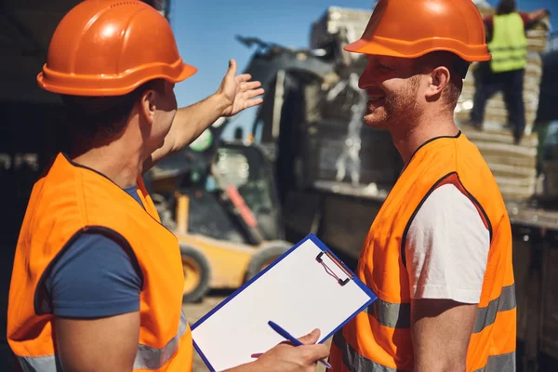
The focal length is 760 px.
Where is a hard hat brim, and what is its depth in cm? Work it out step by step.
Pixel: (108, 81)
Edges: (39, 85), (195, 72)
Size in the image = √((195 - 39)² + (85 - 72)²) = 157 px
Actual size ≈ 25.1 cm
Distance = focal length × actual size / size in the image = 760 × 25.1 / 157 = 121.5 cm
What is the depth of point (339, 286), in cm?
138.5
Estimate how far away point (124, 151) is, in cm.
129.1
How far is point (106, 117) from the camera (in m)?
1.264
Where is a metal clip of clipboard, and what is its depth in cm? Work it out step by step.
Pixel: (338, 264)
Edges: (320, 253), (349, 281)
Size in the image = √((349 - 320)² + (281 - 253)²) = 40 px
Actual size ≈ 7.4 cm
Distance = focal length × actual size / size in the image = 760 × 7.4 / 40 = 140.6 cm
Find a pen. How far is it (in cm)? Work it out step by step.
Pixel: (292, 339)
Edges: (268, 322), (330, 367)
Size in the image = √((330 - 268)² + (367 - 322)²) = 77 px
Actual size ≈ 13.8 cm
Distance = focal length × actual size / size in the image = 760 × 13.8 / 77 = 136.2 cm
